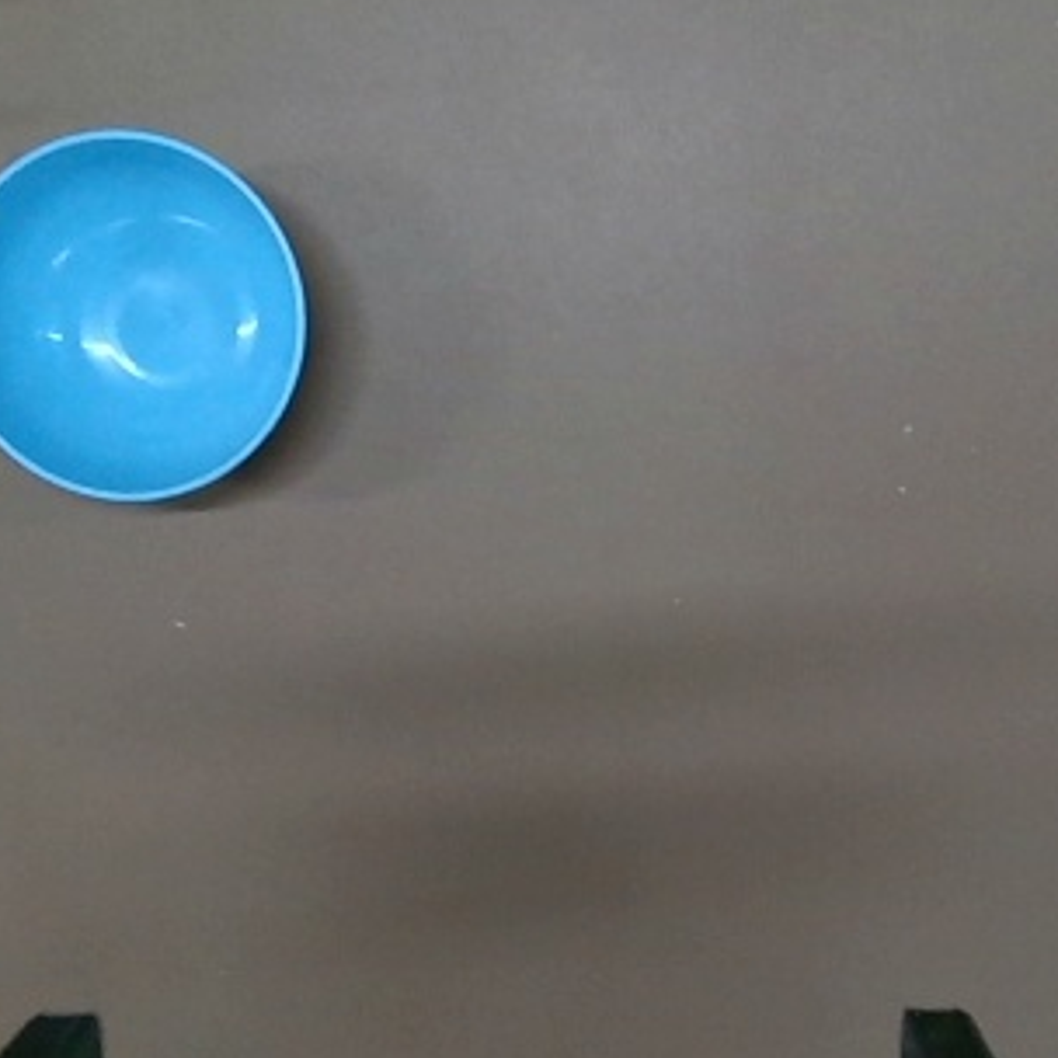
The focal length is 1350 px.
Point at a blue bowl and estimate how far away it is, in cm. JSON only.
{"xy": [120, 304], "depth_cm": 53.4}
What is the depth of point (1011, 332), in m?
0.542
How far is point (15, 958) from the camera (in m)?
0.581
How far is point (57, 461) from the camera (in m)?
0.516
